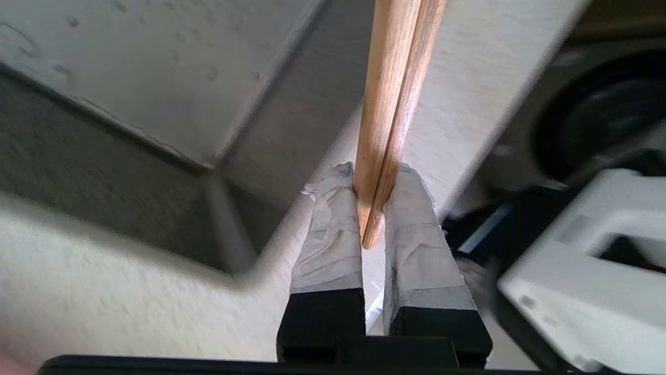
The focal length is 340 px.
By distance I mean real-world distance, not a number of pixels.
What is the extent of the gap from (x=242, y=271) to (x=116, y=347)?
0.080 m

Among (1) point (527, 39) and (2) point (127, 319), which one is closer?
(2) point (127, 319)

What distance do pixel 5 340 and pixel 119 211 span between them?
0.262 feet

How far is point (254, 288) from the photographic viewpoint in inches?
8.63

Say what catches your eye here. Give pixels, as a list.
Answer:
- chopsticks [395,88]

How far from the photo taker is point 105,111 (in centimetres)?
34.9

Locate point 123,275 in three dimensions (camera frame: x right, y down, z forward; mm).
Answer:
(-117, 46, 184)

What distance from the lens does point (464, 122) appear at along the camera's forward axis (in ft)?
0.842

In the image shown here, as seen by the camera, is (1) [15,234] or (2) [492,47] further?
(2) [492,47]

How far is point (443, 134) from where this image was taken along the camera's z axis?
0.827ft

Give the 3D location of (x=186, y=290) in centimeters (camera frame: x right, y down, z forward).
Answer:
(-8.9, 5.9, 20.1)

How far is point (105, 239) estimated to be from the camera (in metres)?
0.178

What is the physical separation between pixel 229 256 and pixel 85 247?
0.080 meters

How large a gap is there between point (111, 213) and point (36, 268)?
0.149 feet

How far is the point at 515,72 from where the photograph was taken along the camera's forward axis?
26.1cm

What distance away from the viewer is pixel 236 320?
8.68 inches

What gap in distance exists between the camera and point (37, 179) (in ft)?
0.615
